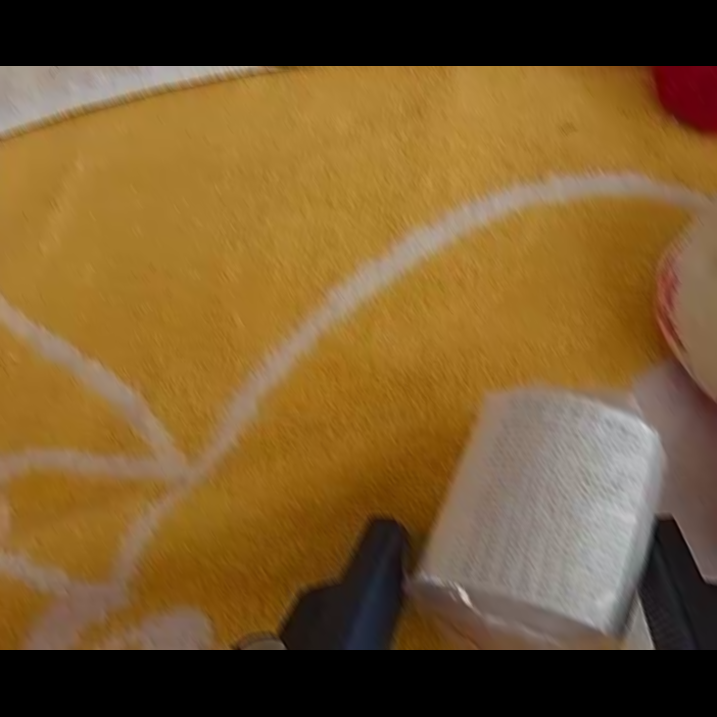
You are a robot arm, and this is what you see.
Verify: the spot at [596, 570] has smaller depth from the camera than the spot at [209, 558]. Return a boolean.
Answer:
true
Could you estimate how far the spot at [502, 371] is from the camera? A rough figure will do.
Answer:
0.14 meters
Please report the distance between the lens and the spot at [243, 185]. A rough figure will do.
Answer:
0.16 meters
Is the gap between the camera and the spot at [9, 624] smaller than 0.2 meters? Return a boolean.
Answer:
true
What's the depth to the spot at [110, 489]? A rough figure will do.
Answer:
0.14 meters
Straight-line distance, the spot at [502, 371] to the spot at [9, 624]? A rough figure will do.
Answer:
0.13 meters
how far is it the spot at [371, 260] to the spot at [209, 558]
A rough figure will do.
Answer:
0.08 meters
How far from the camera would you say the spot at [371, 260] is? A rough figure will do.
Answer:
0.15 meters
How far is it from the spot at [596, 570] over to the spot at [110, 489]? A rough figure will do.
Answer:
0.11 meters
